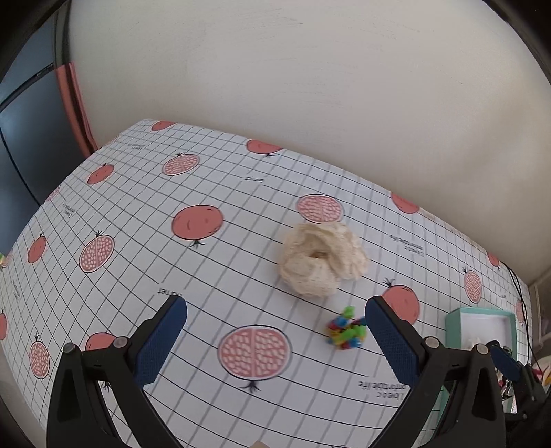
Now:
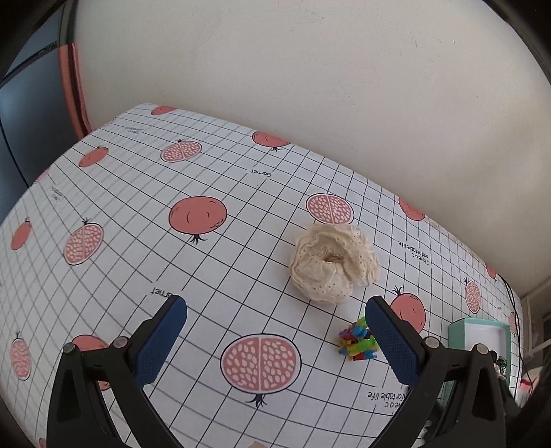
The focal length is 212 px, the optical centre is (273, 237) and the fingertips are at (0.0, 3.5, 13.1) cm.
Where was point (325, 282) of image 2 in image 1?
[309, 276]
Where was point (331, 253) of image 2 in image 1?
[316, 249]
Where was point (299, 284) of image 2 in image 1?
[286, 279]
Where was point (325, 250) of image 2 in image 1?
[311, 247]
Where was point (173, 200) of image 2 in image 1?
[175, 210]
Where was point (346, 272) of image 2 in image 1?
[332, 267]
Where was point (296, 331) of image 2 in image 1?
[286, 322]
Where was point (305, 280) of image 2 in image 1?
[292, 275]
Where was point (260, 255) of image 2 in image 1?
[253, 255]
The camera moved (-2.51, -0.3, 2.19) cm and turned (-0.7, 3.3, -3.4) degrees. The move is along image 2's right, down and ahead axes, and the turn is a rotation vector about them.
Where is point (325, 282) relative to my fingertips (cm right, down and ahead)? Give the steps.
In image 1: (309, 276)
Lens distortion: small
Without the rotation = (309, 276) rotated by (0.7, -3.3, 3.4) degrees = (294, 275)
Disparity in x = 294 - 325 = -31 px
Pixels from centre = 294 - 273 = 21 px
Depth = (focal length * move right - pixels from centre * move ahead) / disparity = (212 * (-2.51) - 21 * 2.19) / (-31) = (-532.12 - 45.99) / (-31) = -578.11 / (-31) = 18.6 cm
Right of the camera: about 4.7 cm
Down from the camera: about 4.1 cm
From the fingertips = (right, down, depth) - fingertips = (4.7, 4.1, 18.6) - (0.0, 3.5, 13.1) = (4.7, 0.6, 5.5) cm
Would the fingertips close on that exact spot? no
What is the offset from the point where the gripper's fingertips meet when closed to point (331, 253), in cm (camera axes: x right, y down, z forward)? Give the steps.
In image 1: (316, 249)
Lens distortion: small
Without the rotation = (316, 249) rotated by (0.7, -3.3, 3.4) degrees = (303, 248)
Disparity in x = 303 - 331 = -28 px
Pixels from centre = 303 - 273 = 30 px
Depth = (focal length * move right - pixels from centre * move ahead) / disparity = (212 * (-2.51) - 30 * 2.19) / (-28) = (-532.12 - 65.7) / (-28) = -597.82 / (-28) = 21.4 cm
Right of the camera = (x - centre x) * depth / focal length = (331 - 273) * 21.4 / 212 = 5.9 cm
Down from the camera = (y - centre y) * depth / focal length = (253 - 237) * 21.4 / 212 = 1.6 cm
From the fingertips = (right, down, depth) - fingertips = (5.9, 1.6, 21.4) - (0.0, 3.5, 13.1) = (5.9, -1.9, 8.3) cm
Would the fingertips close on that exact spot? no
